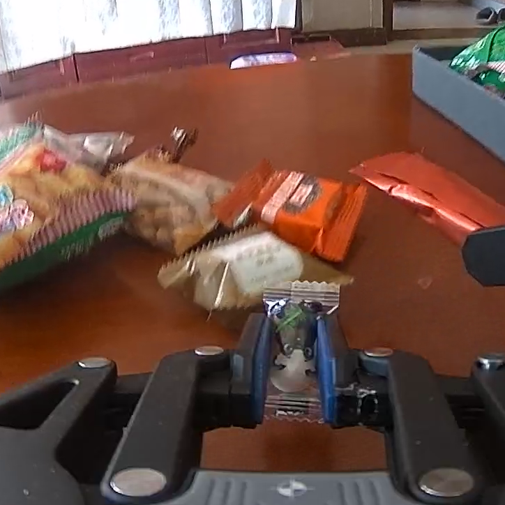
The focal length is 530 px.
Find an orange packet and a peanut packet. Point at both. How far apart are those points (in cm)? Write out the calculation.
Orange packet: pixel (309, 208), depth ≈ 26.7 cm
Peanut packet: pixel (169, 204), depth ≈ 26.3 cm
Difference across the image ≈ 7.1 cm
Depth difference = 26.7 - 26.3 = 0.4 cm
Distance = sqrt(difference across the image^2 + depth difference^2) = sqrt(7.1^2 + 0.4^2) = 7.1 cm
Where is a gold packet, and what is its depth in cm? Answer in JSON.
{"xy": [246, 264], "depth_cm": 21.2}
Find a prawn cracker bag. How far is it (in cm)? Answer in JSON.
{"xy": [16, 208], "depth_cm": 22.6}
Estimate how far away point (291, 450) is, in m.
0.168
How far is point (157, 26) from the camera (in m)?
1.860
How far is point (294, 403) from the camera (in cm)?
13.3
